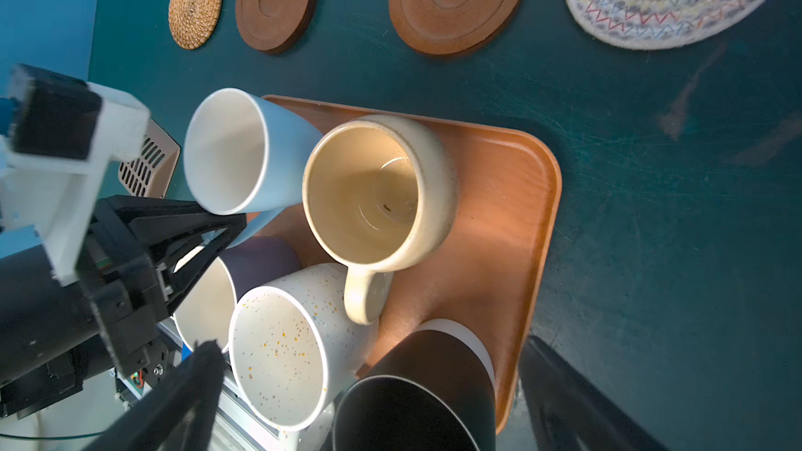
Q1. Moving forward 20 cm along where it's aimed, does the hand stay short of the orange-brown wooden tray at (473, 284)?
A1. no

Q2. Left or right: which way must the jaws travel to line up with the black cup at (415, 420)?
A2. right

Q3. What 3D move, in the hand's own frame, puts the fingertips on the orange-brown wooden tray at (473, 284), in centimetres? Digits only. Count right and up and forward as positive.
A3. (8.8, -8.8, 11.9)

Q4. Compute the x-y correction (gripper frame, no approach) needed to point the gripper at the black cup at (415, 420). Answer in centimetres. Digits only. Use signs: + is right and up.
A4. (3.7, -14.4)

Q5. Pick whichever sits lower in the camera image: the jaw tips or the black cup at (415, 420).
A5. the black cup at (415, 420)

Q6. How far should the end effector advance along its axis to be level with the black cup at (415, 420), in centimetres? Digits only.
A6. 5.8

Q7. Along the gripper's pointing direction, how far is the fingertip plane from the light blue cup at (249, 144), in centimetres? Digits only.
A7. 19.4

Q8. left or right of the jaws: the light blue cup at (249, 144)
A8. left

